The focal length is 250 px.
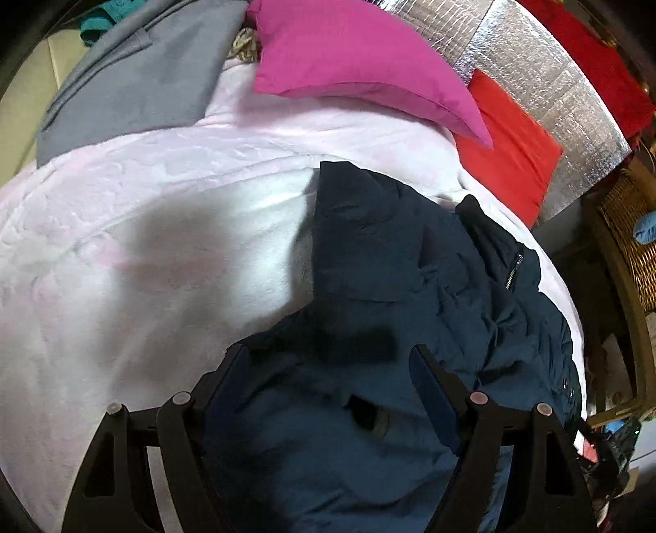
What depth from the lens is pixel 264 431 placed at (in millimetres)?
118

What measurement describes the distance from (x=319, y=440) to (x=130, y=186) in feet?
0.842

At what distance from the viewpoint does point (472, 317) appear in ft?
0.567

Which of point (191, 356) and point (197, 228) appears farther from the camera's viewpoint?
point (197, 228)

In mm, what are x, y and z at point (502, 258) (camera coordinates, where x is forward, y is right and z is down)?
(265, 224, -29)

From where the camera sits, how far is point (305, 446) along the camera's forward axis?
0.119 m

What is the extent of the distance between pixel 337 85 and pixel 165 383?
29.5 cm

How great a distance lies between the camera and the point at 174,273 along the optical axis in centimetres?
15.1

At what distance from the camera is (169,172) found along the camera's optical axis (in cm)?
19.2

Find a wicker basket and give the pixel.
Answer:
[627, 230]

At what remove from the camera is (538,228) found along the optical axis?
78.2cm

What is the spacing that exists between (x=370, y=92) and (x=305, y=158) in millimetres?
114

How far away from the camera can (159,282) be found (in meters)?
0.143

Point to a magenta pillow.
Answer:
[361,62]

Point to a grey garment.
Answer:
[135, 70]

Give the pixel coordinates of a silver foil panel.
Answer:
[545,94]

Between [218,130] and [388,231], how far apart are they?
0.247 metres

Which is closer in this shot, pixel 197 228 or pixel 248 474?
pixel 248 474

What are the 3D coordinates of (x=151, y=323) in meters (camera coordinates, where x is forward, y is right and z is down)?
(0.130, -0.112, 0.027)

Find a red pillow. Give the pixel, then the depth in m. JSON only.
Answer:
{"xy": [509, 160], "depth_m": 0.511}

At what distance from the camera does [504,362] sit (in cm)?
16.0

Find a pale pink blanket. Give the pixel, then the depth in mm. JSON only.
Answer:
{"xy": [144, 246], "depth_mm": 149}
